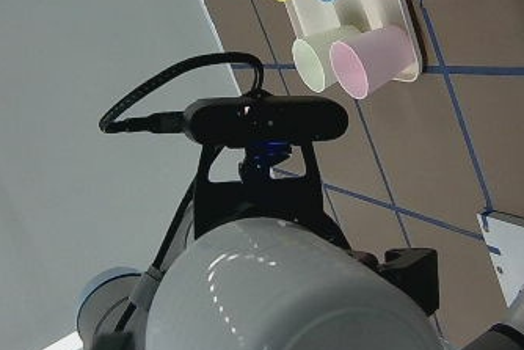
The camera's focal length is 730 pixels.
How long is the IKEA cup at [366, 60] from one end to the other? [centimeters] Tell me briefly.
Around 9.9 cm long.

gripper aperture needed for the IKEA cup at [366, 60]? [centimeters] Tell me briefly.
6.4 cm wide.

